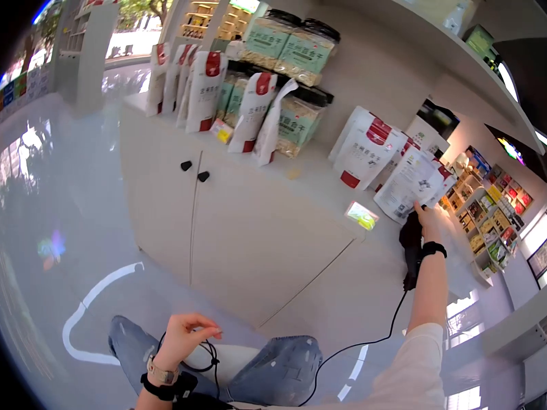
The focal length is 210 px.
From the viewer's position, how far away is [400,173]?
0.488 meters

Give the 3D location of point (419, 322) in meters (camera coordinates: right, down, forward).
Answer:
(0.250, 0.209, 0.261)

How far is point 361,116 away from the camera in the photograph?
19.54 inches

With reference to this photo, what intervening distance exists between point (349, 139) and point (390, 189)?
0.180 meters

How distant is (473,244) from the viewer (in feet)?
8.091

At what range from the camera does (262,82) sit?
15.59 inches

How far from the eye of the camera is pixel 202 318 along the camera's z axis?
27.9 cm

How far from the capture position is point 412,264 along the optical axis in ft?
1.268

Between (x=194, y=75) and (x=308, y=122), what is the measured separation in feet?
0.961

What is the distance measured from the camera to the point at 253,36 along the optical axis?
17.59 inches

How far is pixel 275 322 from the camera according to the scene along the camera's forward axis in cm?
75.8

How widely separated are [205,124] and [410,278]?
611 mm

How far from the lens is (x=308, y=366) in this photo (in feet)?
1.683

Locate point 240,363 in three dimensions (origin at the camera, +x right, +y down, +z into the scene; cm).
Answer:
(-12.4, 51.8, 54.2)

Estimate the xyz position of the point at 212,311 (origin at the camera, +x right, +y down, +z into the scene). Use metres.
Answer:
(-0.324, 0.535, 0.940)

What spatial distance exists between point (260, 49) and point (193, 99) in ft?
0.798
